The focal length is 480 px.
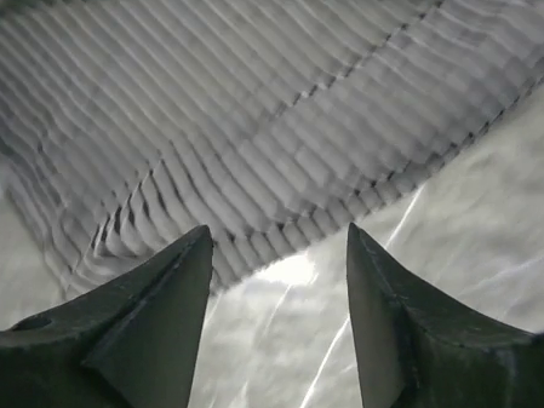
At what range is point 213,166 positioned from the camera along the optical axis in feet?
0.98

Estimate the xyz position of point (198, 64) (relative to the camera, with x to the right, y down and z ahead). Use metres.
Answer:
(-0.045, -0.086, 0.292)

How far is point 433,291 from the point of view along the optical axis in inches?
3.69

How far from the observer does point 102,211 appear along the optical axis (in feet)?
1.06

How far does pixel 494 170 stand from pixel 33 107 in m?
0.30

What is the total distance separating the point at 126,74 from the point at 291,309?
0.597 feet

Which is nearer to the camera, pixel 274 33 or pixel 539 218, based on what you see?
pixel 539 218

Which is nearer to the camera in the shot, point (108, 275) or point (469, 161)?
point (469, 161)

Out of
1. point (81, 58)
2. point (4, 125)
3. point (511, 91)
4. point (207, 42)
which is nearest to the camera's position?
point (511, 91)

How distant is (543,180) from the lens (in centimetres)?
25.0

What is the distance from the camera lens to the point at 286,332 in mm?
302

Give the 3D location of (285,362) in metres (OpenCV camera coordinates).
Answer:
(0.009, 0.100, 0.305)

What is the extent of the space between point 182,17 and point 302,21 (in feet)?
0.25

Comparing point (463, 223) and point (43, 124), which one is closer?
point (463, 223)

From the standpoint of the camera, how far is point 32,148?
13.09 inches

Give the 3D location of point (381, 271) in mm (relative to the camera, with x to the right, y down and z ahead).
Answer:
(24, 15, 104)

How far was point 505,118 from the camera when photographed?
0.822 ft

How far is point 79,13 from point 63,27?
1.5 cm

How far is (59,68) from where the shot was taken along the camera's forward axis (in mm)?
318

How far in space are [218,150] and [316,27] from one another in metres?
0.10

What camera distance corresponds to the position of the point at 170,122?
302 mm

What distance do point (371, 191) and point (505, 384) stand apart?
0.775 ft

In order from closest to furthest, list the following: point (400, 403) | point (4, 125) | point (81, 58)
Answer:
point (400, 403) < point (81, 58) < point (4, 125)
